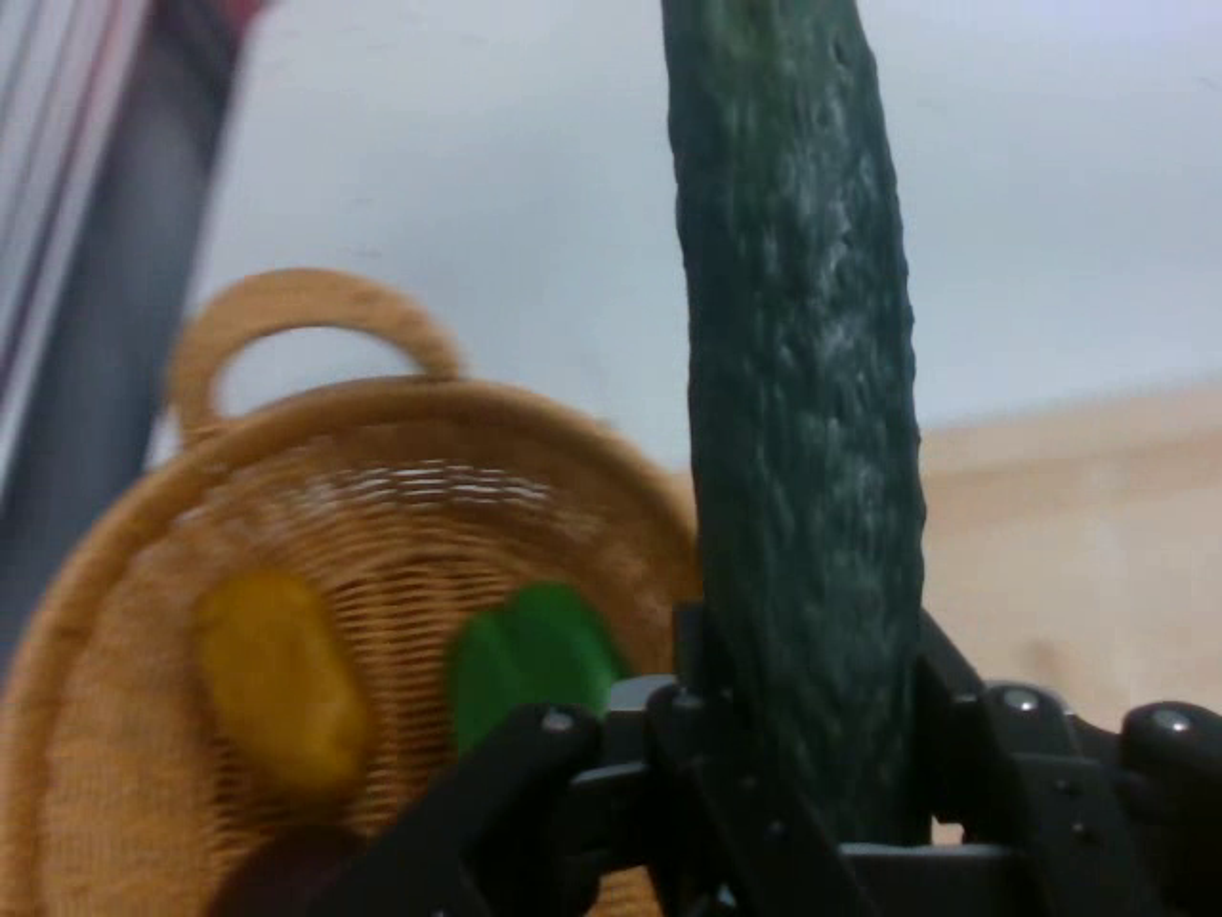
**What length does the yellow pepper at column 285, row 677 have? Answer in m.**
Approx. 0.086 m.

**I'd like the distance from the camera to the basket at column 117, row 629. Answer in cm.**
Approx. 42.5 cm.

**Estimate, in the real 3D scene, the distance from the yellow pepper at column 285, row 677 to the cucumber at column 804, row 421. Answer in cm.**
Approx. 29.9 cm.

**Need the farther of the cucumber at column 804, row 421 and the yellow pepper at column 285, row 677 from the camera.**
The yellow pepper.

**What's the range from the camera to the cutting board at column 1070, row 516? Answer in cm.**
Approx. 45.6 cm.

